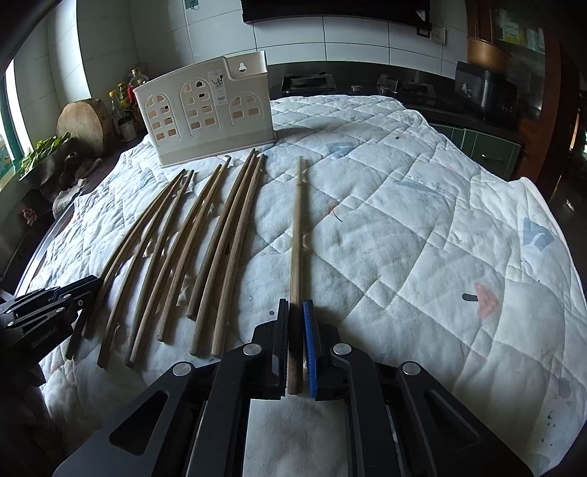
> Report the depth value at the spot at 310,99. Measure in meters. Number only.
0.487
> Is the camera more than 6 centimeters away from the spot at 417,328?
yes
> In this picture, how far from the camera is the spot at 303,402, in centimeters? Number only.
9.4
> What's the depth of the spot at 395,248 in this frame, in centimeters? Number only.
15.6
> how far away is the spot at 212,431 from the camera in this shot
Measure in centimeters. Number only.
3.9
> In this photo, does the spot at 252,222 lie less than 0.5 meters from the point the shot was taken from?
yes
